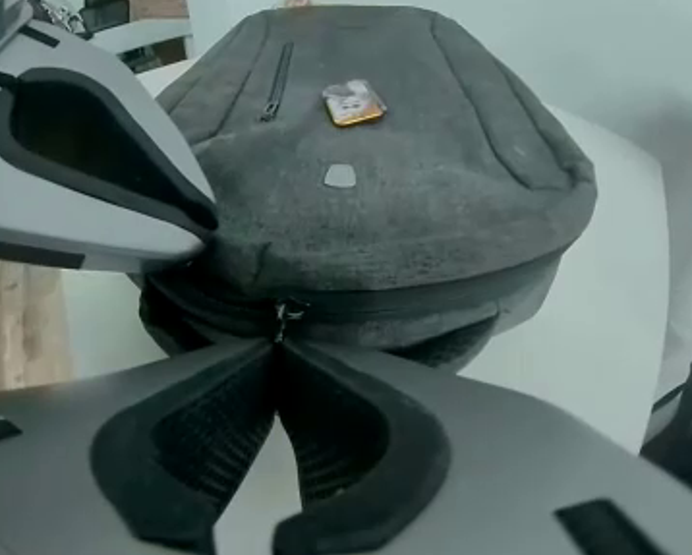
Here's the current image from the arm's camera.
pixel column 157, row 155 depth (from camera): 88 mm
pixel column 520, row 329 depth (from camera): 159 mm
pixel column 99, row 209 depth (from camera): 68 mm
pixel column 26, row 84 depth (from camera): 46 mm
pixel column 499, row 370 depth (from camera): 147 mm
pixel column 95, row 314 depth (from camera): 144 mm
